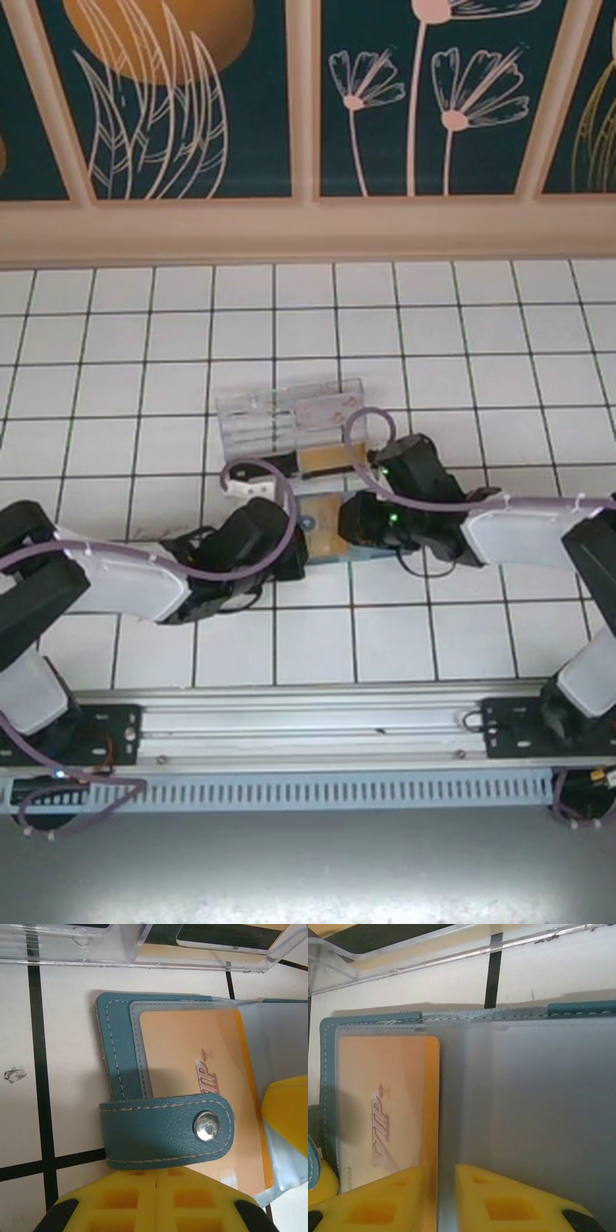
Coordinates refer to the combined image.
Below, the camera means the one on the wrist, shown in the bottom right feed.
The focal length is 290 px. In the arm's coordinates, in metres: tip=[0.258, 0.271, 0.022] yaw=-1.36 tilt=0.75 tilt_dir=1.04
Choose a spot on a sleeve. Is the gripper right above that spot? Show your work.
Sleeve: at (554, 1106)
Spot straight below the gripper: (443, 1179)
Gap right in the picture ≈ 0.035 m
Gap up in the picture ≈ 0.024 m
Picture right, in the arm's axes = (cos(yaw), sin(yaw)) = (cos(-1.36), sin(-1.36)) = (0.209, -0.978)
Picture up, in the arm's axes = (-sin(yaw), cos(yaw)) = (0.978, 0.209)
Move = gap right × picture right + gap up × picture up = 0.035 × (0.209, -0.978) + 0.024 × (0.978, 0.209) = (0.031, -0.029) m
Target = tip + move = (0.258, 0.271) + (0.031, -0.029) = (0.289, 0.242) m
Length of the move = √(0.031² + (-0.029)²) = 0.042 m
Lined up (within 0.02 m)? 0.042 ≥ 0.02, so no
